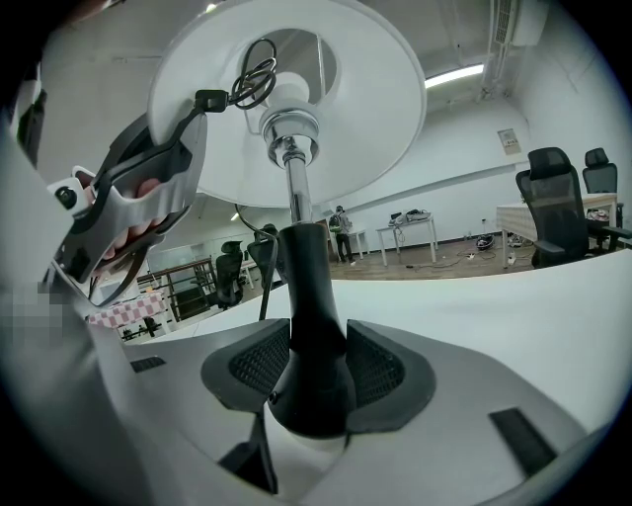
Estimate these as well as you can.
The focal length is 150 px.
- pixel column 426, row 163 z distance from camera: 2.83 m
- measured distance pixel column 347, row 238 to pixel column 376, row 277: 1.85 m
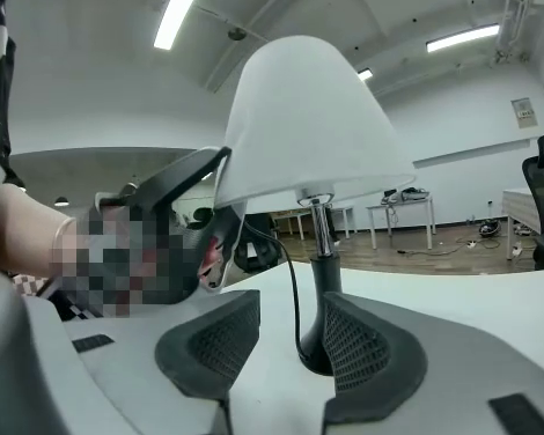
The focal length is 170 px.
- pixel column 440, row 119 z distance from camera: 2.27 m
- measured distance pixel column 382, row 241 to pixel column 440, row 119: 2.82 m
